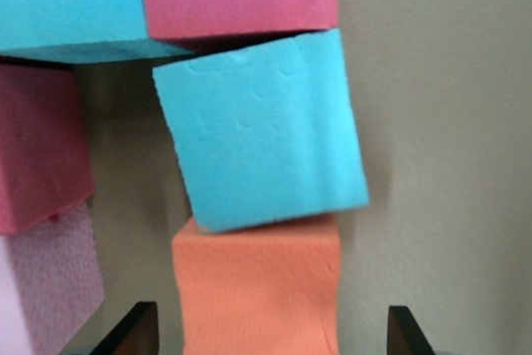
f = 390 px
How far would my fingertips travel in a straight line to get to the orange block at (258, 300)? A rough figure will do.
Approximately 3 centimetres.
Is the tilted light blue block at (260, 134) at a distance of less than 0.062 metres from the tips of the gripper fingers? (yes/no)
No.
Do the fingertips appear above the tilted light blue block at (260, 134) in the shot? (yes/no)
No.
